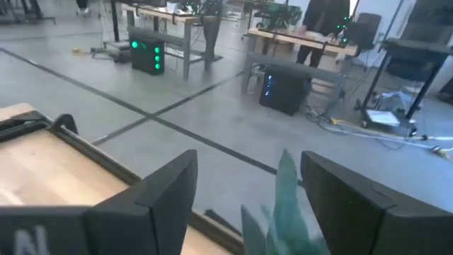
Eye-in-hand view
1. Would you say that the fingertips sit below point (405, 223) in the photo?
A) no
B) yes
A
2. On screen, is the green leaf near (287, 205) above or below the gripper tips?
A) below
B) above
A
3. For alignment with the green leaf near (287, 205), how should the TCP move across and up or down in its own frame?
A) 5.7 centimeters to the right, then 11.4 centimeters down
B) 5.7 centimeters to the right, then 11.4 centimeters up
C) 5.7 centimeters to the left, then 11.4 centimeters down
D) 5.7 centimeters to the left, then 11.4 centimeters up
A
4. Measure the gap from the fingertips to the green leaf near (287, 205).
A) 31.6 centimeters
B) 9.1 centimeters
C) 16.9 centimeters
C
